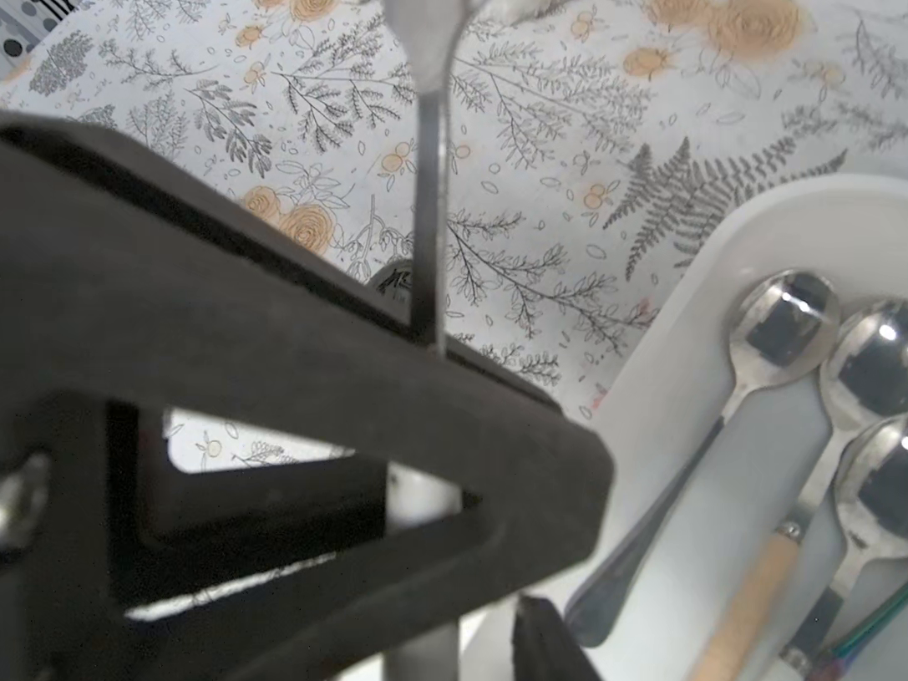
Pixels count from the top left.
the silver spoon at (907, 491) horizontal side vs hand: right
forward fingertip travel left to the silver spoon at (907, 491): 0.082m
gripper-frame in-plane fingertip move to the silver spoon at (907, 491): 0.163m right; 0.047m down
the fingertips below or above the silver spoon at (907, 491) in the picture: below
